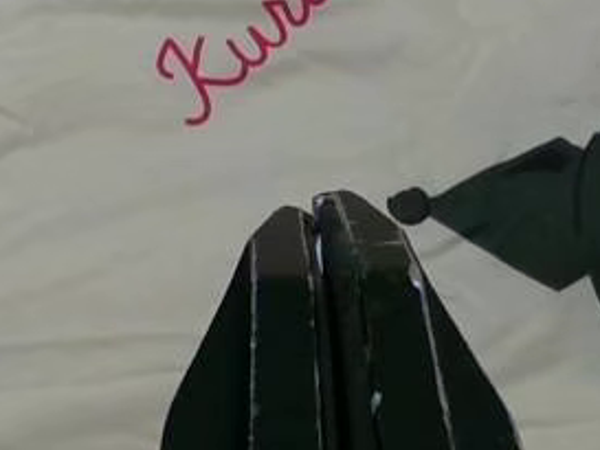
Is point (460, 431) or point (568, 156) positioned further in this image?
point (568, 156)

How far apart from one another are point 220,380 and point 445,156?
1.098ft

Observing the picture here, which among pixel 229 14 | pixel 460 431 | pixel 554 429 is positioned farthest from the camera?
pixel 229 14

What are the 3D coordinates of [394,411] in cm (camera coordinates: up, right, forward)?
(-1.5, 0.7, 7.3)

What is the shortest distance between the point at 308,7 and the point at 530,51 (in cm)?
10.7

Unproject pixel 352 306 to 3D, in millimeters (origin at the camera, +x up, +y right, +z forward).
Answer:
(-7, 5, 83)

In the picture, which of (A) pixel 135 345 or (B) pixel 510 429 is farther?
(A) pixel 135 345

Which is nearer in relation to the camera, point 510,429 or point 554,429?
point 510,429

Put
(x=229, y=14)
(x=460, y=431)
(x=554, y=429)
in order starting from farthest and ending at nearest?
(x=229, y=14)
(x=554, y=429)
(x=460, y=431)

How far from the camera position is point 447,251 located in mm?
388

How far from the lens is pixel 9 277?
0.406 metres

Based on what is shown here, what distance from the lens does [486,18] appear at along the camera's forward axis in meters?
0.428

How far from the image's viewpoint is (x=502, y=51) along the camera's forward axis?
0.420 meters

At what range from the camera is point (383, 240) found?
90 mm

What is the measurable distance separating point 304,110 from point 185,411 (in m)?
0.351

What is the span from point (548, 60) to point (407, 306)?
360 mm

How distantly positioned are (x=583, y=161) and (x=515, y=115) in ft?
0.117

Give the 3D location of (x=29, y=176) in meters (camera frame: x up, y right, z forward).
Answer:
(0.023, -0.129, 0.424)

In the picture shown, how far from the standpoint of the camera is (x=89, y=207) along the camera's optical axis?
41.4 centimetres

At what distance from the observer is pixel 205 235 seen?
40.2 cm

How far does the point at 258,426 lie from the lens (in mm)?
73

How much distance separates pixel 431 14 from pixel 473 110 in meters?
0.056

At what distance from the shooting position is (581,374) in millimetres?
369
